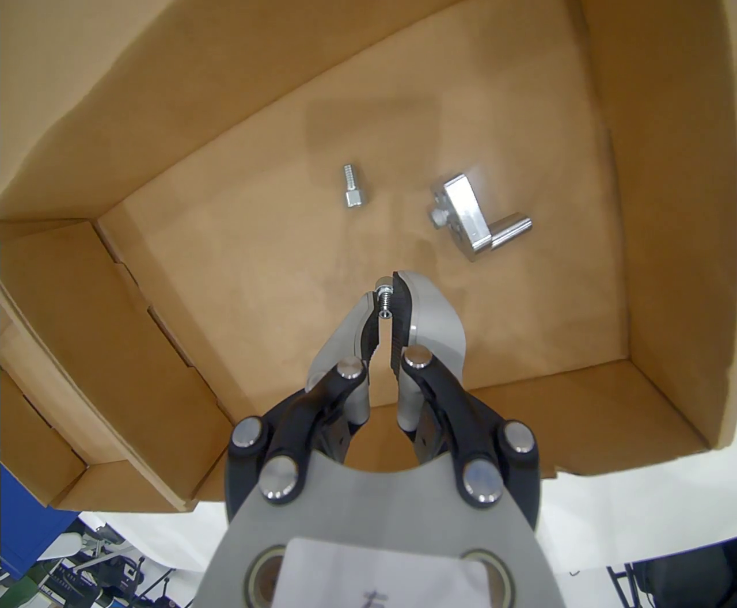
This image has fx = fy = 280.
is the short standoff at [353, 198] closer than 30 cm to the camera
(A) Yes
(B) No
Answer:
(A)
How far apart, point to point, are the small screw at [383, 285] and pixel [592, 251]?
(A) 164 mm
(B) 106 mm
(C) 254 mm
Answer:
(B)
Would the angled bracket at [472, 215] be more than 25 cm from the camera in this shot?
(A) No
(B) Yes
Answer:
(A)
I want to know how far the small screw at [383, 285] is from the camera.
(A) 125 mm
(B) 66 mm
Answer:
(A)
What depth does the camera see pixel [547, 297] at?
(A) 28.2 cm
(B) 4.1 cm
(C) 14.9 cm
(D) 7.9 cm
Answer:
(C)
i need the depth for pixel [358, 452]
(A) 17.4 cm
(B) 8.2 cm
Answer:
(A)
